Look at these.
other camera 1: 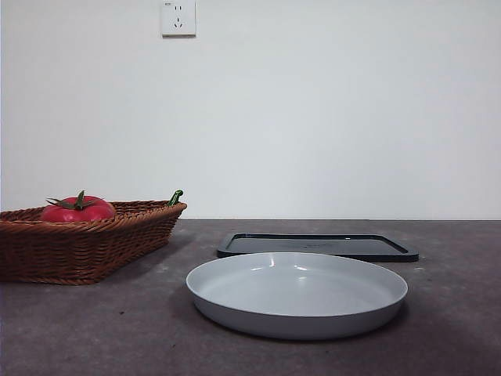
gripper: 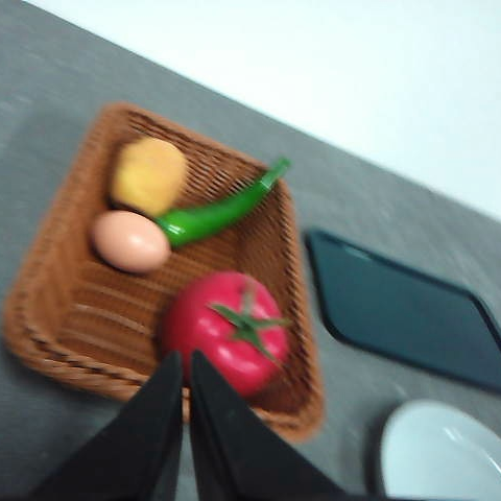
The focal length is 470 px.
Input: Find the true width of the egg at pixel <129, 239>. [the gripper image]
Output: approximately 0.04 m
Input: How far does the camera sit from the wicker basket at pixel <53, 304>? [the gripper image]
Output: approximately 0.30 m
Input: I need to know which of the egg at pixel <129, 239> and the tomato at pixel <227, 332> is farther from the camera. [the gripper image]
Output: the egg
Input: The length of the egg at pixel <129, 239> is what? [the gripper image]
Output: approximately 0.06 m
